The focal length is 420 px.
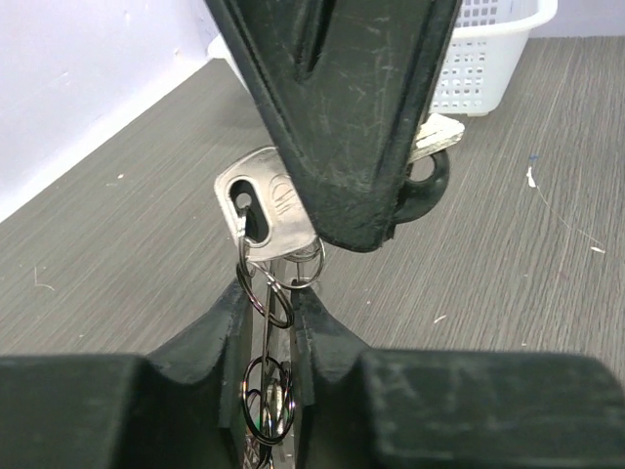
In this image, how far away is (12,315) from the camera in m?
0.37

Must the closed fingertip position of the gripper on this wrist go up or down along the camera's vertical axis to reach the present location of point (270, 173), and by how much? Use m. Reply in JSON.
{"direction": "up", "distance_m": 0.032}

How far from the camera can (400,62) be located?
0.256 ft

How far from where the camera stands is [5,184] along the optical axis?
0.52 meters

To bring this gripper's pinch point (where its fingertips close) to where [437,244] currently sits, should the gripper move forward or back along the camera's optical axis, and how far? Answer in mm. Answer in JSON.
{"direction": "forward", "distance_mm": 195}

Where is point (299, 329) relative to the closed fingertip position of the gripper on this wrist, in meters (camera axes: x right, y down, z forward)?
(0.012, 0.003, -0.050)

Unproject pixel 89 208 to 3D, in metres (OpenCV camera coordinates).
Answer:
(-0.265, -0.031, 0.479)

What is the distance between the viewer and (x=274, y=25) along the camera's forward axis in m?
0.08

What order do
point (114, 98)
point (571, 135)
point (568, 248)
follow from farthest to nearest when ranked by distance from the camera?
point (114, 98) > point (571, 135) > point (568, 248)

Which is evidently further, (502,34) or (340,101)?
(502,34)

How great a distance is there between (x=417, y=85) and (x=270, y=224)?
0.04m

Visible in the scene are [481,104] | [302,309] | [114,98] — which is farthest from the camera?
[114,98]

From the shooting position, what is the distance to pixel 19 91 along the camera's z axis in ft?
1.69

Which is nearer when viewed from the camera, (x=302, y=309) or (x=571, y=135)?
(x=302, y=309)

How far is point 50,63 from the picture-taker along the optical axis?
0.54 m

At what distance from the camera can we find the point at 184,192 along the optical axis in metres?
0.46

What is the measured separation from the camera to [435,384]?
0.03 meters

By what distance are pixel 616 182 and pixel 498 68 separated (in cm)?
14.1

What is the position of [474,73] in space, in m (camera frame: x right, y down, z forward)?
(0.151, -0.151, 0.411)

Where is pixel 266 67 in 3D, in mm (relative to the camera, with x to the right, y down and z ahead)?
(-9, -33, 83)

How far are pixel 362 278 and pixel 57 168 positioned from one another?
18.89 inches

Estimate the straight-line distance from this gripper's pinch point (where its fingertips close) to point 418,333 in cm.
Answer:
17.3

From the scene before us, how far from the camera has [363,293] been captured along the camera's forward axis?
32.2 centimetres

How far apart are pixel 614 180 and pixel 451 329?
0.646ft

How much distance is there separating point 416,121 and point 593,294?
0.27 meters

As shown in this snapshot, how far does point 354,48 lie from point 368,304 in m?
0.25

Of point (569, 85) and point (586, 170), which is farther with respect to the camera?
point (569, 85)
